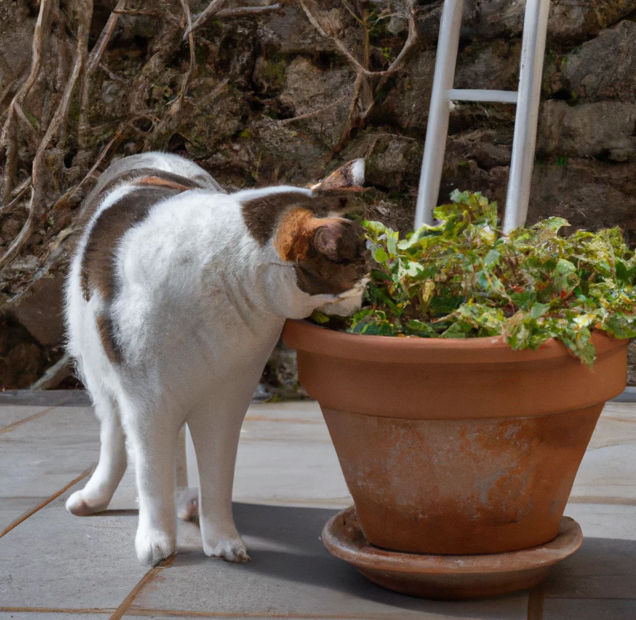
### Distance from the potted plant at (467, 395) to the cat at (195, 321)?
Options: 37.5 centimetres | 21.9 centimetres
21.9 centimetres

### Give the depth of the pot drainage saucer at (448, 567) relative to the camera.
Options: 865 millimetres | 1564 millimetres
865 millimetres

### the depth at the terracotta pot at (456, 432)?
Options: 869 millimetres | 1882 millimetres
869 millimetres

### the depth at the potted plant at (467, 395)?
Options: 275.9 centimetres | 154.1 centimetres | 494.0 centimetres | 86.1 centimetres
86.1 centimetres

